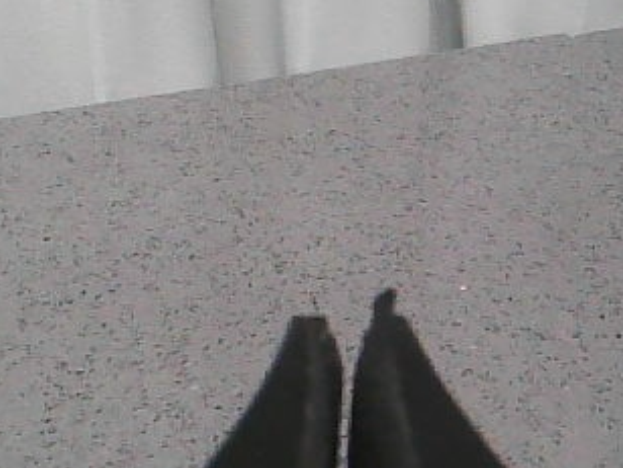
**How far into the scene is pixel [37, 315], counting from the camera? No need to be exact.**
17 inches

**Depth to pixel [601, 341], please. No need to be exact.**
16 inches

**Do you think pixel [413, 432] or pixel [348, 177] is closer to the camera?**
pixel [413, 432]

**Tell me whether pixel [39, 426] is closer to the camera than pixel [235, 27]. Yes or no?**
yes

